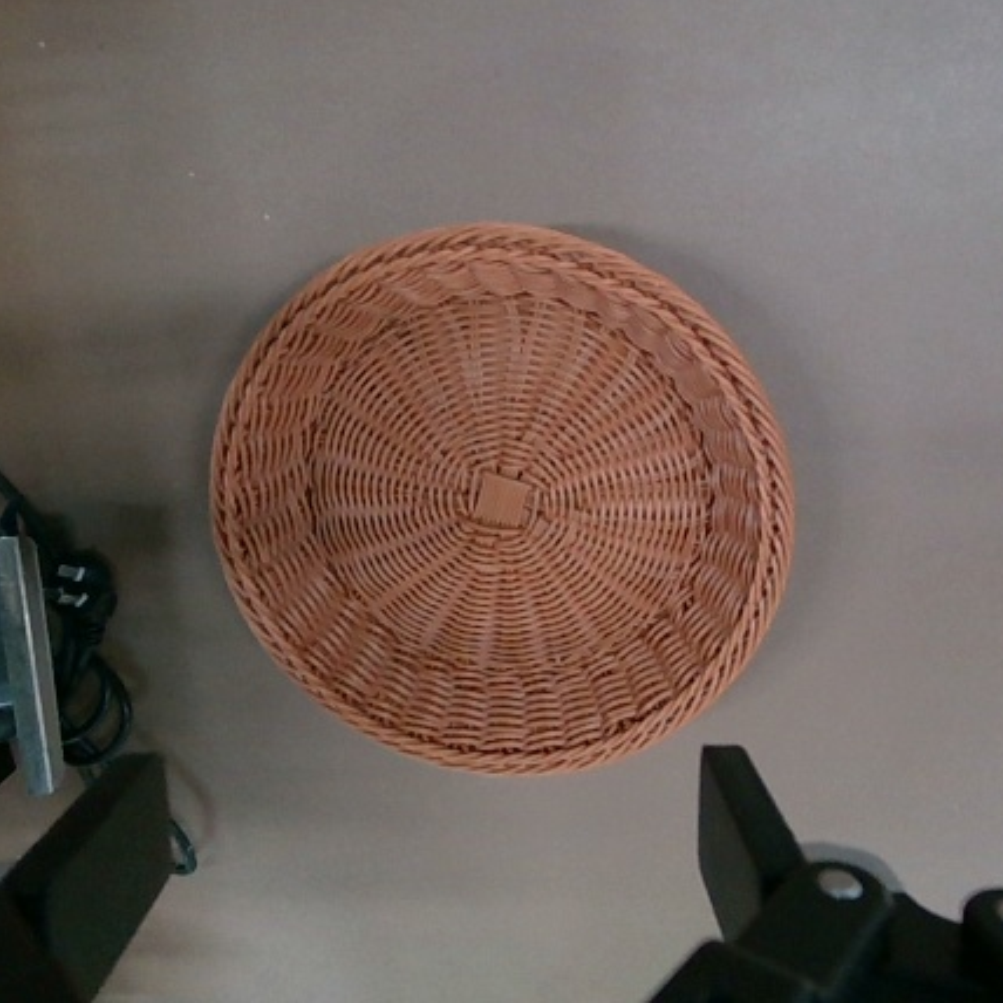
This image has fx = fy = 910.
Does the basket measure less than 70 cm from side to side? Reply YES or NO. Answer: YES
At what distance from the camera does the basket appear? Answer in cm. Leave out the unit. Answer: 49.6
